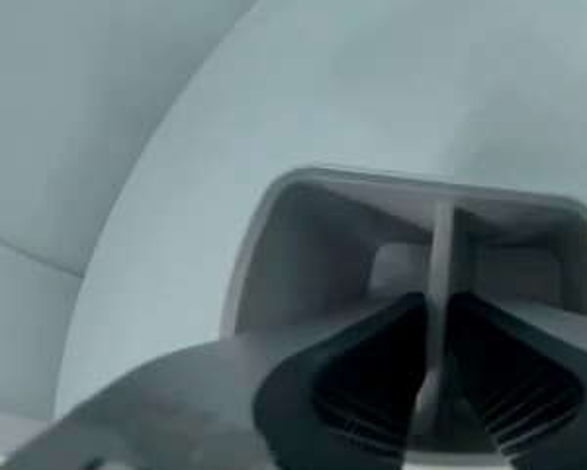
From the lens, the spot at x=302, y=155 is about 24 cm away.
The distance from the camera to the spot at x=192, y=102 is 43 cm.
As the crow flies, the spot at x=586, y=157 to the spot at x=302, y=155 is 20 cm.
As the crow flies, the spot at x=306, y=14 to the spot at x=192, y=102 is 20 cm.
From the viewpoint of this photo, the spot at x=272, y=108 is 29 cm away.
